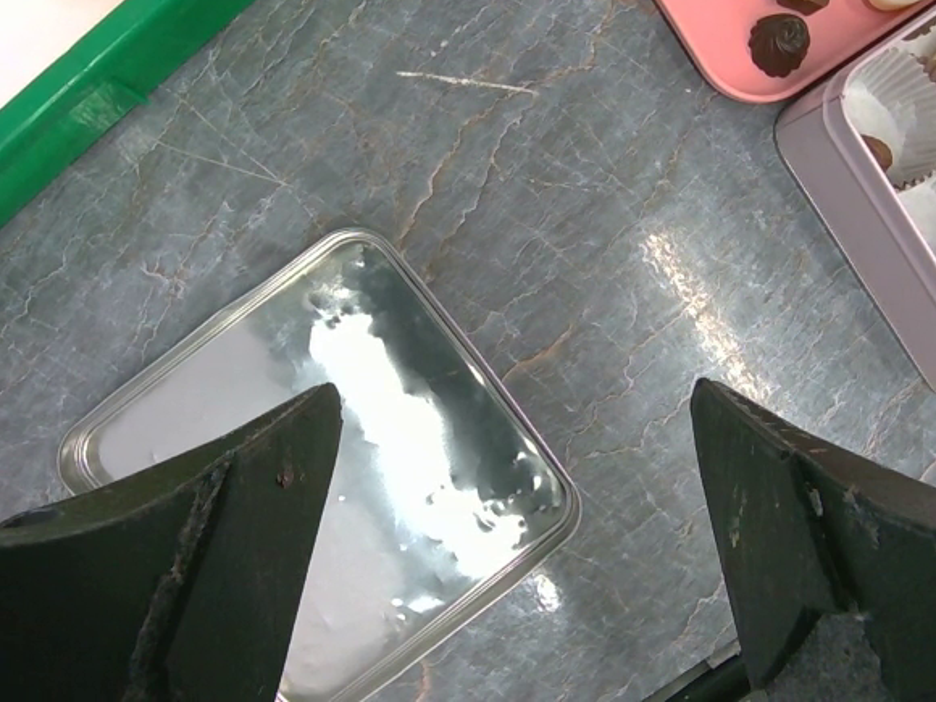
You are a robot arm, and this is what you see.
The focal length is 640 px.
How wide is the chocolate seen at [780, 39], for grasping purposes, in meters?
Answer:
0.027 m
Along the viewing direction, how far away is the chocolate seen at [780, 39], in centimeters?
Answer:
29.9 cm
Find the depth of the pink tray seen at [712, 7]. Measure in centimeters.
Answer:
30.9 cm
